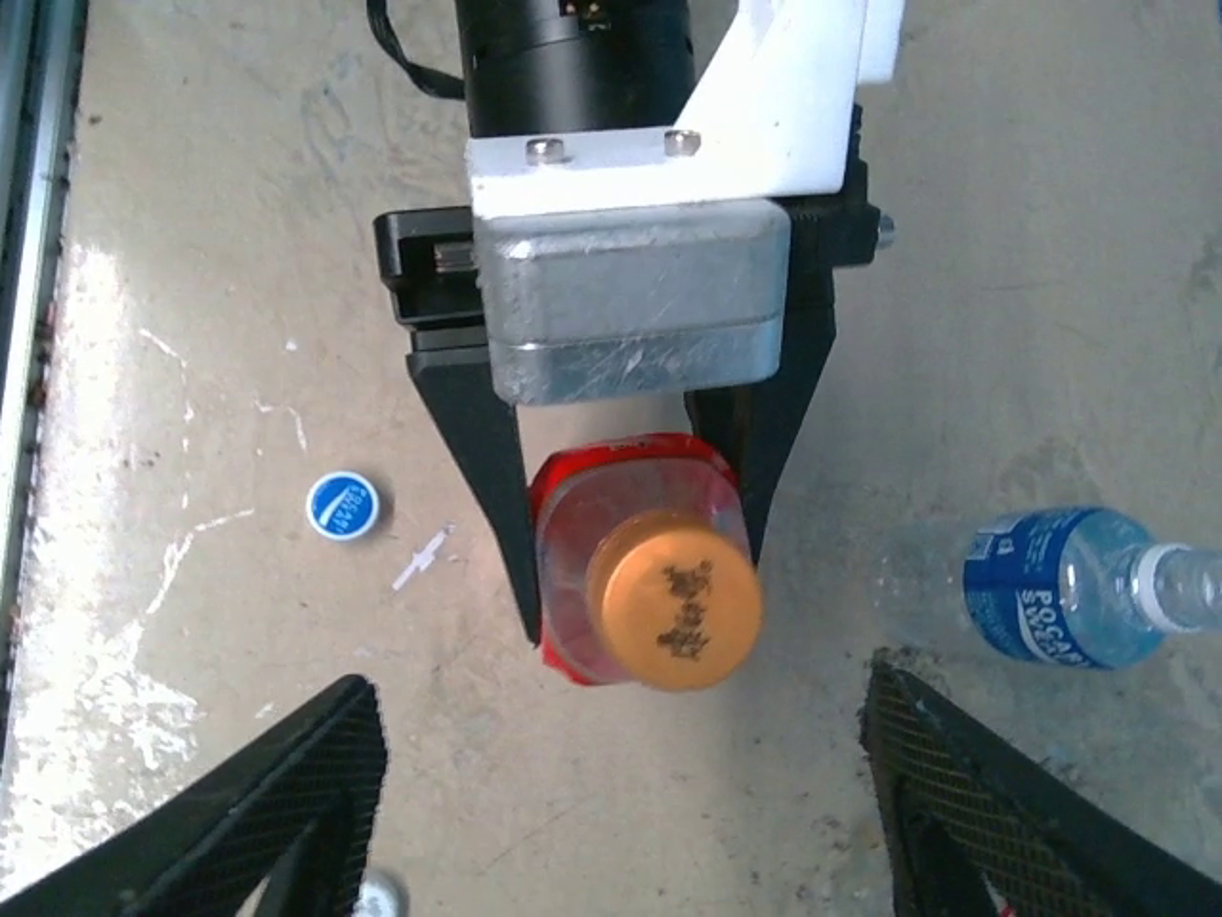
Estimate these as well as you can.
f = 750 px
- Ignore everything else; how wide is the orange-brown cap?
(A) 2 cm
(B) 3 cm
(C) 1 cm
- (B)
- what's the real distance the blue label @ (x=1012, y=568) to the orange-brown cap @ (x=673, y=587)
(A) 23 cm
(B) 44 cm
- (A)
- Tell me how far into the scene the blue-labelled bottle sits, measured from the camera.
(A) 3 cm
(B) 13 cm
(C) 6 cm
(D) 28 cm
- (D)
